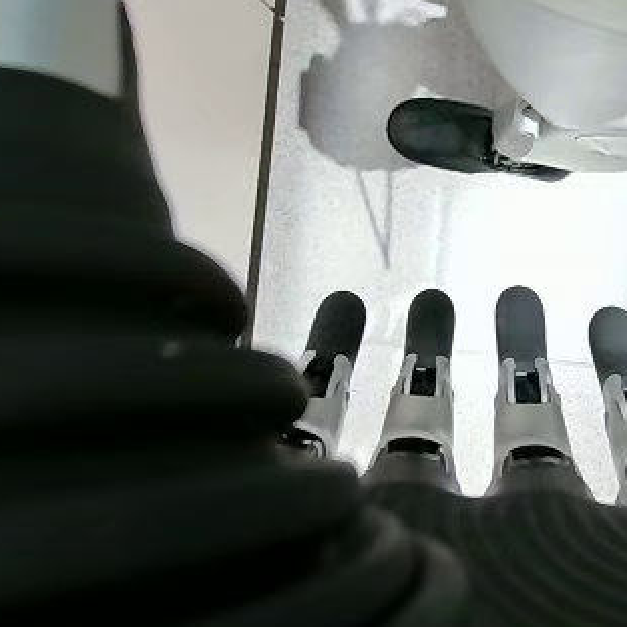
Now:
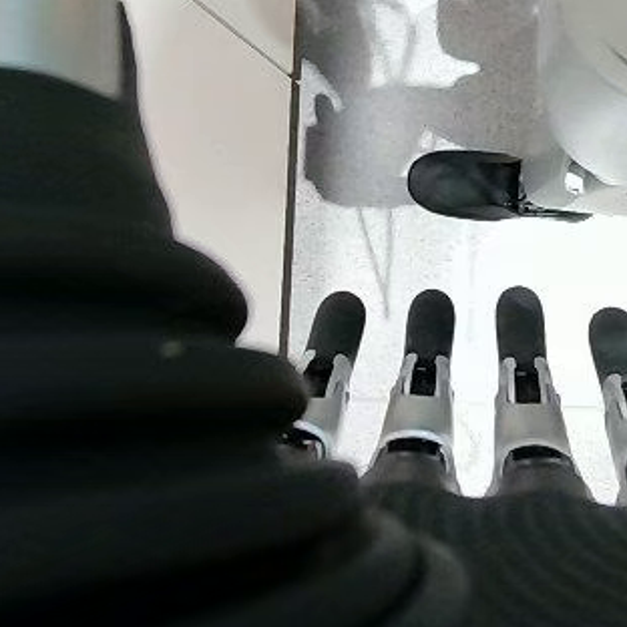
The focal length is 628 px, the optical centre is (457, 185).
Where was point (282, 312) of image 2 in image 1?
[252, 247]
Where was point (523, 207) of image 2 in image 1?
[498, 162]
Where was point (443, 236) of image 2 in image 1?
[418, 184]
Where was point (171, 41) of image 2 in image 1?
out of view
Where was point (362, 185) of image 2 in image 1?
[340, 129]
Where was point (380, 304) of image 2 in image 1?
[351, 247]
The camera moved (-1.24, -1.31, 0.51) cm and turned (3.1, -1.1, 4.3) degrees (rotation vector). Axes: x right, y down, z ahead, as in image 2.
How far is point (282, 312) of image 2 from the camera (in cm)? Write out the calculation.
Same point in image 1: (252, 247)
Lens distortion: small
Corrected for the turn = (252, 247) rotated by (-3.1, 1.1, -4.3) degrees = (270, 296)
Parallax in y = 296 - 312 = -16 px
Pixels from centre = 296 - 185 = 111 px
Depth = (focal length * move down - pixels from centre * move ahead) / parallax = (628 * (-1.31) - 111 * 0.51) / (-16) = (-822.68 - 56.61) / (-16) = -879.29 / (-16) = 55.0 cm
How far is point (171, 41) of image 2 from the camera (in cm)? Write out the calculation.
Same point in image 1: out of view, so can't triangulate
Estimated depth: about 34.4 cm
